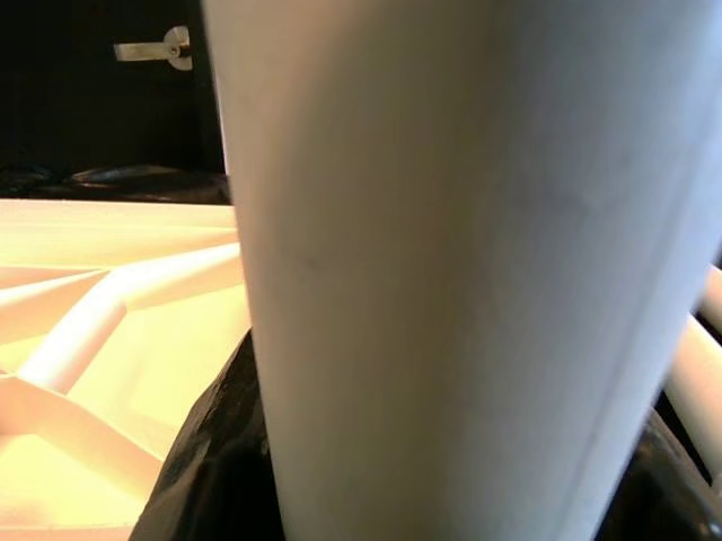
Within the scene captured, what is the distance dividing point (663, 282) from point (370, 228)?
3.6 centimetres

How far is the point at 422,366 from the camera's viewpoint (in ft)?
0.169

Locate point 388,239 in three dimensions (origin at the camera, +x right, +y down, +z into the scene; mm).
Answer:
(3, -3, 47)

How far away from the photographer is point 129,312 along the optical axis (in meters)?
0.290

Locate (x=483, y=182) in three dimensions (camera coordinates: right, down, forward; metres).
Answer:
(0.012, -0.008, 0.044)

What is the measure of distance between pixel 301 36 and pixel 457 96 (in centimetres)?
1.6

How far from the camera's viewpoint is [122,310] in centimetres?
29.0

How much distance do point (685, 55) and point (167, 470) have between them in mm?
75

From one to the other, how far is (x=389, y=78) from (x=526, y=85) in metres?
0.013

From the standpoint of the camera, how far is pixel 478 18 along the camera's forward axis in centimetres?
4.0

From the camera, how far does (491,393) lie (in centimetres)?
5.3

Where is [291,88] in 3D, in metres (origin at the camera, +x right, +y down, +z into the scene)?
(-0.007, -0.018, 0.046)

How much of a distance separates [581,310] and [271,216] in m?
0.036

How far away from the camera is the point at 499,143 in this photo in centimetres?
4.3

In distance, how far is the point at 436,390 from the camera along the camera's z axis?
2.06 inches

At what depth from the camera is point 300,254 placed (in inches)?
2.05

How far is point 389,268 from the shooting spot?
0.048 m
